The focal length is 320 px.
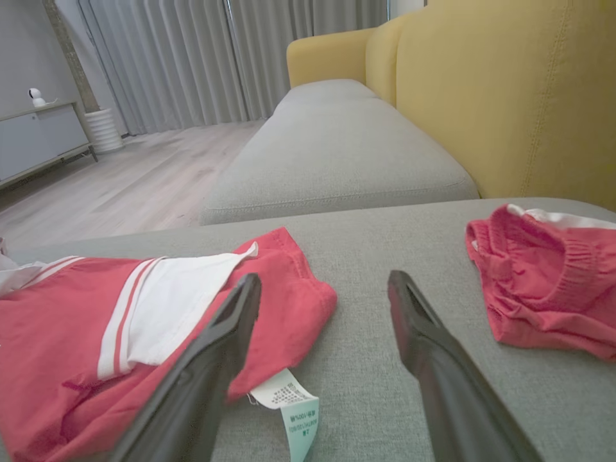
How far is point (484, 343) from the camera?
0.203 meters

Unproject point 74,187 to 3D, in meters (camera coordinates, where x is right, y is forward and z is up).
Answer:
(-1.578, 2.188, 0.295)

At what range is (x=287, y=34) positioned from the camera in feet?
10.693

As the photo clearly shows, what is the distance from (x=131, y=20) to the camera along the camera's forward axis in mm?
3280

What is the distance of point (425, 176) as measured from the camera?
58.5 centimetres

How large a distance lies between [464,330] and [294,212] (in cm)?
41.7

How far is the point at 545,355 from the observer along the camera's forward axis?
7.46 inches

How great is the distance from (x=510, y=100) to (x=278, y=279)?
0.501m

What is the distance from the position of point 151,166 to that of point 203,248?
2.313 m

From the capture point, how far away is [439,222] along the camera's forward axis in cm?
36.2

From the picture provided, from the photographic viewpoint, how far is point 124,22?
3291 millimetres

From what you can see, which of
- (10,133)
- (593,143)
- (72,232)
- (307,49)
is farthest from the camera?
(307,49)

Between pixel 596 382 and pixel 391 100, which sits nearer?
pixel 596 382

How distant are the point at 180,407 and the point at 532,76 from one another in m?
0.595

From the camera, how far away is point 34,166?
2202 mm

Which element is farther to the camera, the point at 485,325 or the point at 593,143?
the point at 593,143

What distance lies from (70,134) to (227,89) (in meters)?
1.590

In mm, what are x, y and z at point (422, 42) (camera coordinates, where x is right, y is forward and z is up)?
(354, 998, 582)

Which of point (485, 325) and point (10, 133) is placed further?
point (10, 133)

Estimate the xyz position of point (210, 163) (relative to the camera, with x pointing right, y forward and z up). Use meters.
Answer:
(-0.669, 2.237, 0.461)

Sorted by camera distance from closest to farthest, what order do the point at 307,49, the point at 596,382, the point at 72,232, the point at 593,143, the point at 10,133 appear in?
the point at 596,382, the point at 593,143, the point at 72,232, the point at 10,133, the point at 307,49

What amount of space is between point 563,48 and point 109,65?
4.201 meters

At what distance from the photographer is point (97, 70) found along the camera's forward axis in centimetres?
341.2
